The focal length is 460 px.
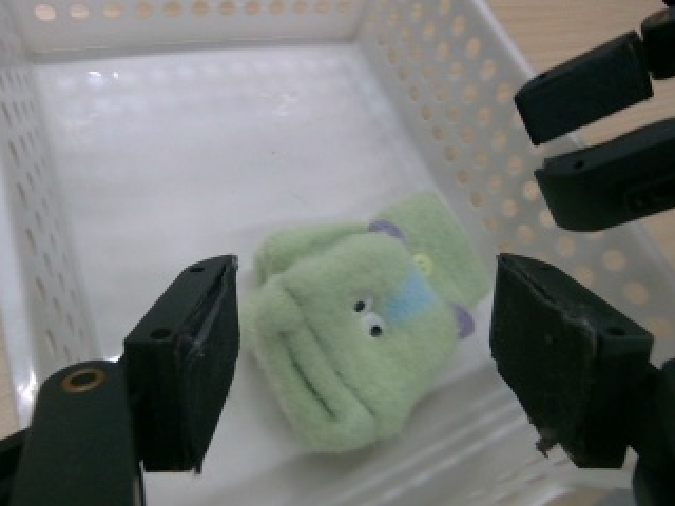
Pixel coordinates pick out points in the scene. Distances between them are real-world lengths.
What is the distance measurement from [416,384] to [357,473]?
50 mm

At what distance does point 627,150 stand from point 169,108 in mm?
208

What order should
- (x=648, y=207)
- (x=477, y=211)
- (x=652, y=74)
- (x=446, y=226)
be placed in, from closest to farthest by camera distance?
1. (x=648, y=207)
2. (x=652, y=74)
3. (x=446, y=226)
4. (x=477, y=211)

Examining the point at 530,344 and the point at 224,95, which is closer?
the point at 530,344

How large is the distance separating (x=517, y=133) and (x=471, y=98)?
0.110 ft

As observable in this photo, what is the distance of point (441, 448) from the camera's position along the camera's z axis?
0.668 feet

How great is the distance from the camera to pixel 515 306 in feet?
0.30

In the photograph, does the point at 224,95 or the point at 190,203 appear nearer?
the point at 190,203

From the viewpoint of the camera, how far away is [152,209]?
21.3 centimetres

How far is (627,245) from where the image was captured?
0.603 feet

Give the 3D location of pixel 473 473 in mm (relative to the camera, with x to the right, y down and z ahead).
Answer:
(60, 98, 203)

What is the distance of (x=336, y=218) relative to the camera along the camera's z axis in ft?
0.79

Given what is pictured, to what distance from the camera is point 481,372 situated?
0.23 metres

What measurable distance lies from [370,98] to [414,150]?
1.75 inches

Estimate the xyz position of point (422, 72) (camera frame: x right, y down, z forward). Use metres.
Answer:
(0.048, -0.102, 0.258)

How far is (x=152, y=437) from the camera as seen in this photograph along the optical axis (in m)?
0.07

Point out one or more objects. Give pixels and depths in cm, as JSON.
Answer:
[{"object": "green plush toy", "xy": [359, 321], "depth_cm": 16.6}, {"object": "white perforated basket", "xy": [11, 226], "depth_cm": 11.5}]

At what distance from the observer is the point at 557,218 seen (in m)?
0.14
